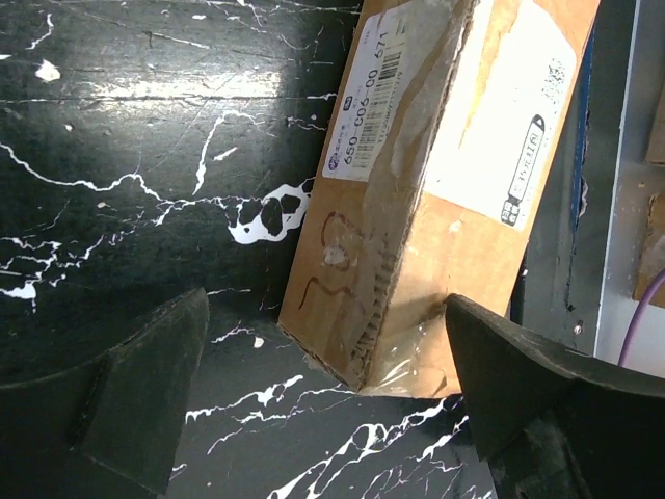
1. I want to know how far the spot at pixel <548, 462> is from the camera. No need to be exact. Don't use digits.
eight centimetres
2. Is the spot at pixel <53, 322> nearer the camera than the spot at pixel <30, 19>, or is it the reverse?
the spot at pixel <30, 19>
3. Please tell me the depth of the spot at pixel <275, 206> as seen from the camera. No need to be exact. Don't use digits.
nineteen centimetres
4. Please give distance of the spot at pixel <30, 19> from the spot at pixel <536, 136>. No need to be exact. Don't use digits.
eighteen centimetres
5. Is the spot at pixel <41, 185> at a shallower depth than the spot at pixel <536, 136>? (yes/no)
yes
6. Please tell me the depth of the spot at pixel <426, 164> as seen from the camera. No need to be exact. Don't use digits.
fourteen centimetres
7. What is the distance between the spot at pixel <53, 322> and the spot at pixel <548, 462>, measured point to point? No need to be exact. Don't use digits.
seventeen centimetres
